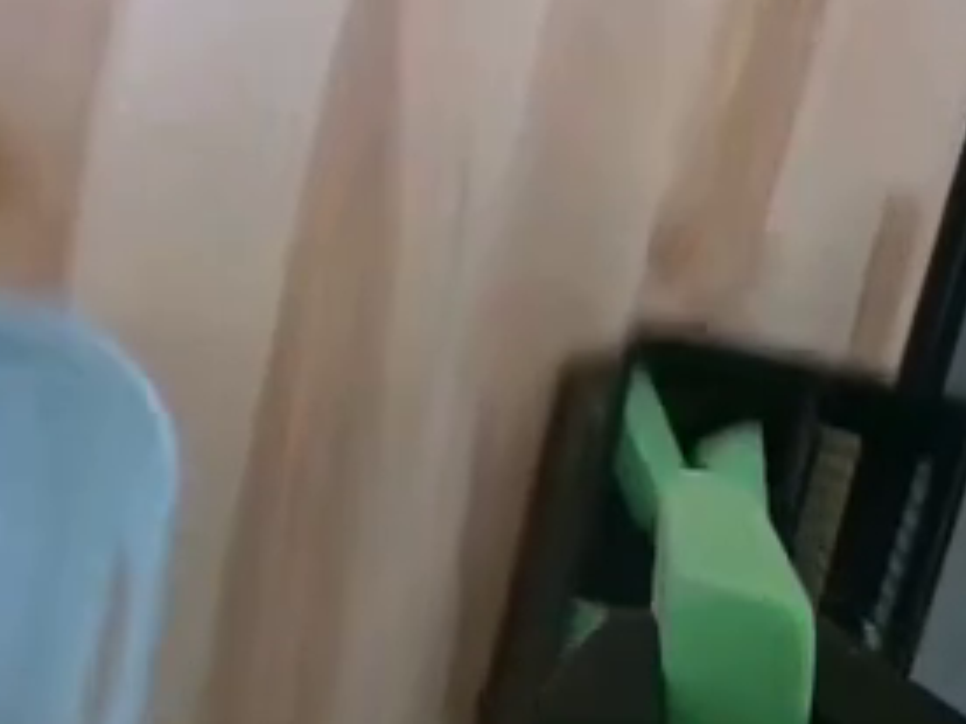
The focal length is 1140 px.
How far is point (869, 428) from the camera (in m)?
0.306
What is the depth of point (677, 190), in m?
0.295
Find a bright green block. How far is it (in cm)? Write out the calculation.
Location: (722, 624)
Opposite edges: (663, 669), (813, 669)
Span in the image = 813 - 663 = 150 px
Real span ≈ 1.1 cm
Distance from the camera = focal length * real span / span in the image = 1140 * 1.1 / 150 = 8.4 cm
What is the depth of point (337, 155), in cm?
25.2
